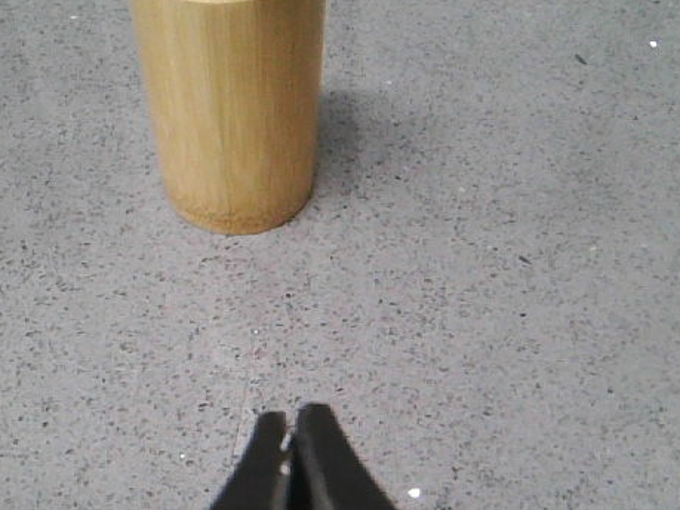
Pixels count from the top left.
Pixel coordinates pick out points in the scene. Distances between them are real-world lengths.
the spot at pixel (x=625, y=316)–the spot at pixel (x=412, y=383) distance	10.8 centimeters.
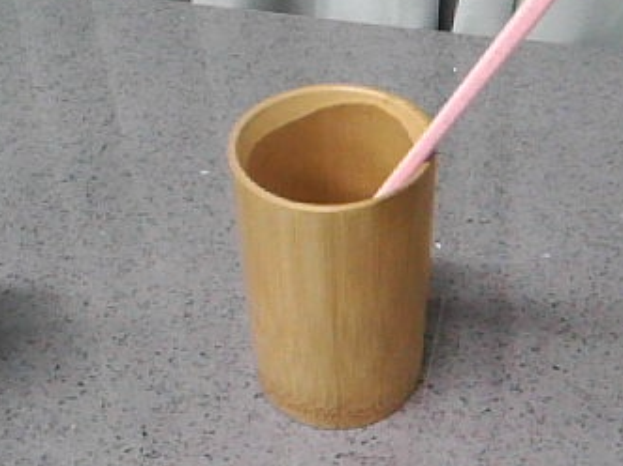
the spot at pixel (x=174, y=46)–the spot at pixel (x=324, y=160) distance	30.5 centimeters.
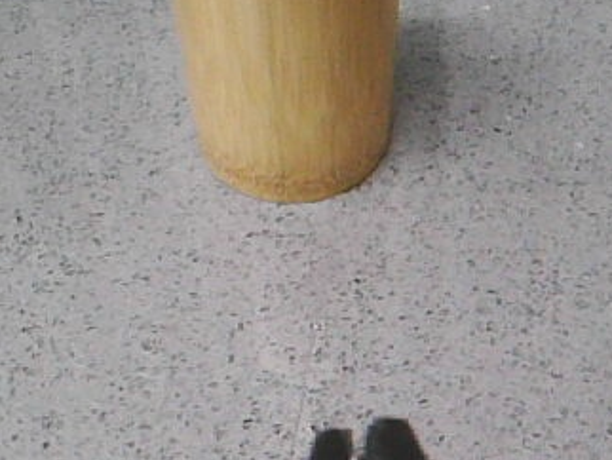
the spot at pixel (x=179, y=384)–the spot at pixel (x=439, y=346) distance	8.9 centimeters.
